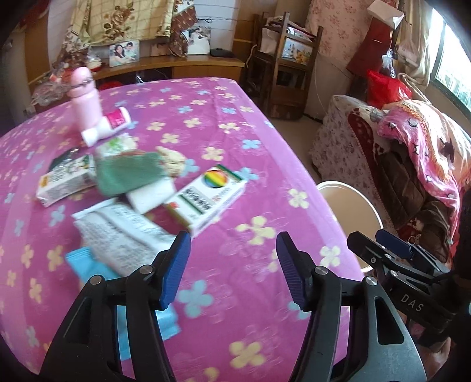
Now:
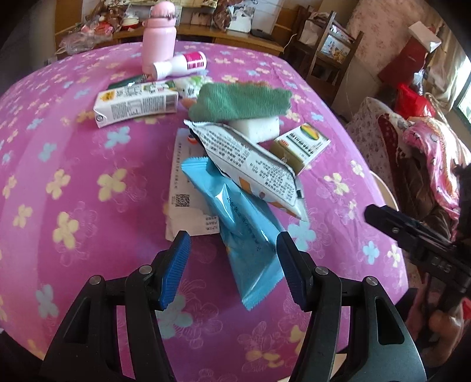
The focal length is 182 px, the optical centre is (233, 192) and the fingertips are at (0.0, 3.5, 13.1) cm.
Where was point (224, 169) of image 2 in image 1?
[97, 255]
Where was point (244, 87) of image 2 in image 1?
[120, 161]
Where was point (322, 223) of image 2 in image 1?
[223, 285]
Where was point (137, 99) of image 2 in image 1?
[62, 182]
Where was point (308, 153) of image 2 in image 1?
[202, 210]
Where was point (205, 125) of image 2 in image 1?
[88, 214]
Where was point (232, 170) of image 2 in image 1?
[101, 257]
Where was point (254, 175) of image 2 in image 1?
[115, 261]
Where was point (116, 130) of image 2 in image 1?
[57, 209]
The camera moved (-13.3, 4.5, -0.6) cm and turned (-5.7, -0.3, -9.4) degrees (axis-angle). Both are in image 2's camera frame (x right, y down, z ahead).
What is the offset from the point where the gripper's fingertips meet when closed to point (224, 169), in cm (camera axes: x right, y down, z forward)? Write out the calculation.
Same point in image 1: (97, 255)
Lens distortion: too large to triangulate
Depth by eye ≈ 14.3 cm
Right of the camera = (x - centre x) · depth / focal length = (224 - 233) · 14.3 / 182 = -0.7 cm
Down from the camera = (y - centre y) · depth / focal length = (169 - 192) · 14.3 / 182 = -1.8 cm
Offset = (right, down, depth) - fingertips = (-0.7, -1.8, 14.3) - (0.0, 3.5, 13.1) = (-0.7, -5.3, 1.2) cm
Between the fingers? no
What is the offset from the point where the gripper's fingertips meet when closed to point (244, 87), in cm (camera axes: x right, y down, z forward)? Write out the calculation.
Same point in image 1: (120, 161)
Lens distortion: too large to triangulate
Depth by eye ≈ 18.3 cm
Right of the camera ≈ 1.3 cm
Down from the camera ≈ -12.1 cm
Offset = (right, down, depth) - fingertips = (1.3, -12.1, 18.3) - (0.0, 3.5, 13.1) = (1.3, -15.6, 5.2) cm
Between the fingers? no
